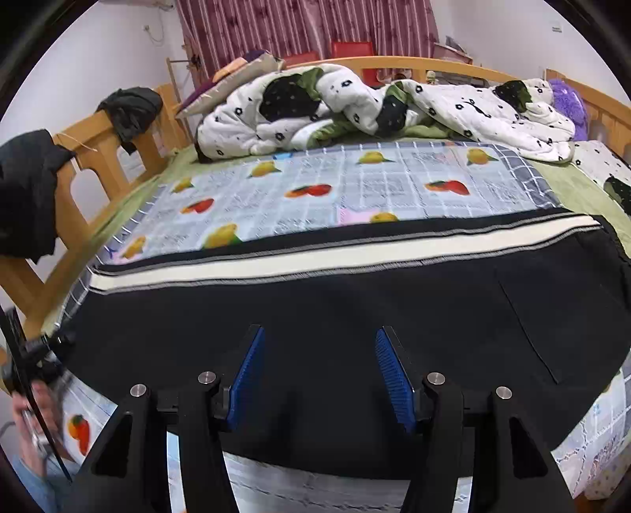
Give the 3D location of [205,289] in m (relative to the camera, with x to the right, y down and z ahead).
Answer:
(-0.137, 0.024, 0.269)

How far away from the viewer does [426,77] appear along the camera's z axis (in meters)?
0.714

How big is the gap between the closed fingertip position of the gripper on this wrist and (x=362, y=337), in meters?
0.082

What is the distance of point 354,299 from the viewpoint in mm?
223

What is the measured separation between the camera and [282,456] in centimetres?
14.1

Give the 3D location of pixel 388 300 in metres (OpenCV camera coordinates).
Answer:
(0.062, 0.029, 0.215)

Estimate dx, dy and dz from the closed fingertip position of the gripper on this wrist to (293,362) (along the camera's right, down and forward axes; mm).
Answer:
(-24, 42, 66)

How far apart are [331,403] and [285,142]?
60.2 cm

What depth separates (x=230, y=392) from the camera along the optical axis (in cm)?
6.9

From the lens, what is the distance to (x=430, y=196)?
345mm

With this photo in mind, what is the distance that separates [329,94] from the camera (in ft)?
1.581

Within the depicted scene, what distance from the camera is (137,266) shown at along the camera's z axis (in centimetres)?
33.2

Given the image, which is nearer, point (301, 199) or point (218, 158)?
point (301, 199)

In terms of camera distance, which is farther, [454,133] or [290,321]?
[454,133]

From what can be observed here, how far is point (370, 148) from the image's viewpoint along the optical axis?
1.640ft

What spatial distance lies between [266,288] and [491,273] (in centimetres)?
24.6

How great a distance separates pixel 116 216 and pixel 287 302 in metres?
0.735

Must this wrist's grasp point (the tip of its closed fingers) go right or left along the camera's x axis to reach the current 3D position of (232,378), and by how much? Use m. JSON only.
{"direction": "left", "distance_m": 0.032}

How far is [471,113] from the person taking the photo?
47.4 centimetres

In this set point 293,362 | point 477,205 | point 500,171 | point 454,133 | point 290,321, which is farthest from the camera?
point 454,133

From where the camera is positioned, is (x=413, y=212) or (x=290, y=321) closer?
(x=290, y=321)

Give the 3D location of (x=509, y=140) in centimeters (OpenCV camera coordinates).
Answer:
(52.6, -35.8, 44.9)

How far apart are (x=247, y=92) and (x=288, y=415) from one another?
2.395 feet

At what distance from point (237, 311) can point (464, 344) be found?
0.222 meters

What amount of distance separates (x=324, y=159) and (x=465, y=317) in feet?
1.427

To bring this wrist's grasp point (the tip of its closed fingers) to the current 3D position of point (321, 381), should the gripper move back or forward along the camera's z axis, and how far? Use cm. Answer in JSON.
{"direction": "forward", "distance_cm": 5.2}

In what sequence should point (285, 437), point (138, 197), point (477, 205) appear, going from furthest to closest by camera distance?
point (138, 197) → point (477, 205) → point (285, 437)
